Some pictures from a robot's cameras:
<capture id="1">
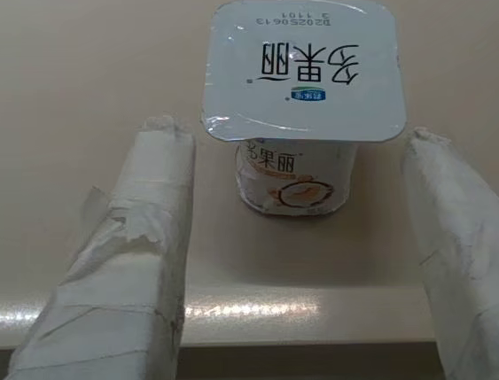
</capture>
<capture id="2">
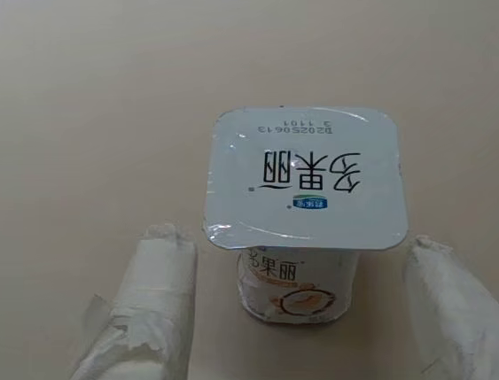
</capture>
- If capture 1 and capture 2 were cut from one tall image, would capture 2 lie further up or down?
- up
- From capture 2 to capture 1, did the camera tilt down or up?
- down
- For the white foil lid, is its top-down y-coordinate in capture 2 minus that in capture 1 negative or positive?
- positive
